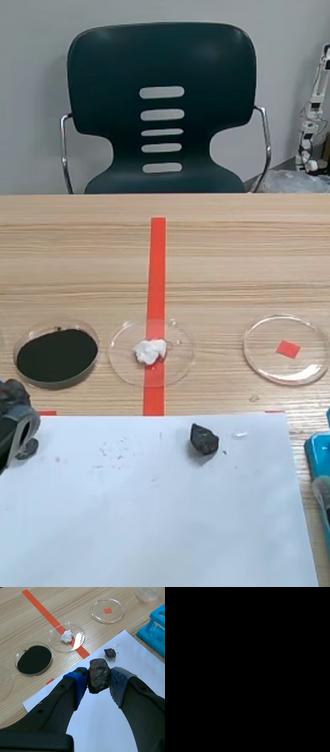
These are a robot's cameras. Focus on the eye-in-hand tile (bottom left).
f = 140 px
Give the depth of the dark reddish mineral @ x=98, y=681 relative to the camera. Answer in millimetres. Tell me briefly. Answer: Estimated at 137 millimetres.
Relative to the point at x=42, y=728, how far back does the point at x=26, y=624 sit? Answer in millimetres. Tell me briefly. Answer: Something like 304 millimetres.
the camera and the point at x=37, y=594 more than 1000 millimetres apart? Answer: No
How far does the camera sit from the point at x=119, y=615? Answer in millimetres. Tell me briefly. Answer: The camera is 373 millimetres from the point at x=119, y=615.
